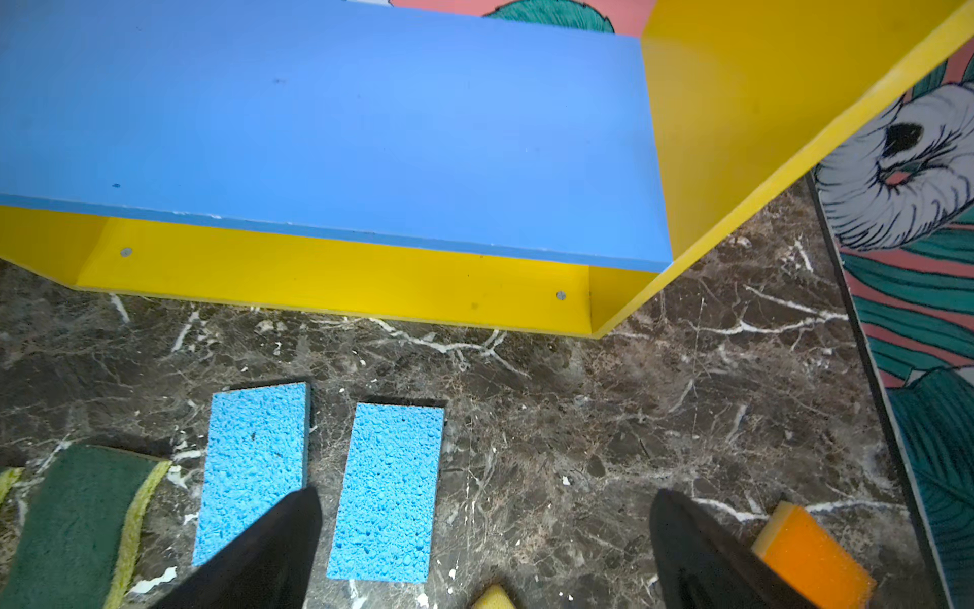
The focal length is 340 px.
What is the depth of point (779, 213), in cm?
41.9
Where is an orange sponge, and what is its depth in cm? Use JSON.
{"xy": [796, 548], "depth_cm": 27.6}
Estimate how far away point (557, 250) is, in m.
0.209
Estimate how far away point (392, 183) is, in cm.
21.7
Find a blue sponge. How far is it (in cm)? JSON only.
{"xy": [383, 527], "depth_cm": 26.8}
